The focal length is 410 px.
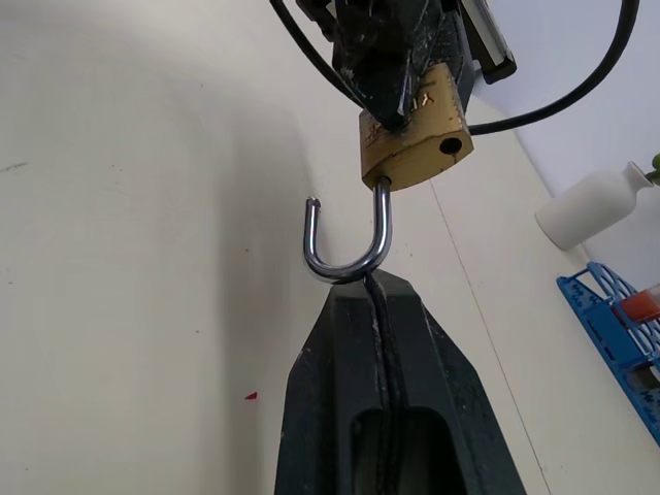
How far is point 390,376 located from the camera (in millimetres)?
64

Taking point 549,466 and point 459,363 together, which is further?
point 549,466

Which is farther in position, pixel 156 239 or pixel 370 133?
pixel 156 239

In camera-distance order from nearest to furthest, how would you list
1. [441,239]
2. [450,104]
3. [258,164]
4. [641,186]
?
[450,104]
[258,164]
[441,239]
[641,186]

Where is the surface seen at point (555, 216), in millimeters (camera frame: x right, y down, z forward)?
(340, -42, 596)

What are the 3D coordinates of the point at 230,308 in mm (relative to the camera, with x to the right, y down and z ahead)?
(-49, 33, 208)

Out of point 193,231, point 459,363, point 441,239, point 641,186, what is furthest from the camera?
point 641,186

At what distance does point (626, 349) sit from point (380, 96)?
1.692 feet

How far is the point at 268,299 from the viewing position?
0.741 feet

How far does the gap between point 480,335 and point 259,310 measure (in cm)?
20.9

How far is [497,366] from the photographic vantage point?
0.33m

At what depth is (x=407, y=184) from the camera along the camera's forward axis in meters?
0.10

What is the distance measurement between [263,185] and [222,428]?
0.16 m

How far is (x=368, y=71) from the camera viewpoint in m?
0.09

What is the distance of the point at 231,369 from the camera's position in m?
0.19

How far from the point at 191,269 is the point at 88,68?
0.15 meters

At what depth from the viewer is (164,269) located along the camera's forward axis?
0.20 m

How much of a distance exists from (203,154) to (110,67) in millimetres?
81

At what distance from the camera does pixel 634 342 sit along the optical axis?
45.5 cm

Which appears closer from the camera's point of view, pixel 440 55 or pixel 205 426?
pixel 440 55

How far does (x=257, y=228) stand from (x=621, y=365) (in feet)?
1.49

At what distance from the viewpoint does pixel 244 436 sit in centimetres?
17.6

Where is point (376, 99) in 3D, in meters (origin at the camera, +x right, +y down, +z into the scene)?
(0.012, -0.033, 0.092)
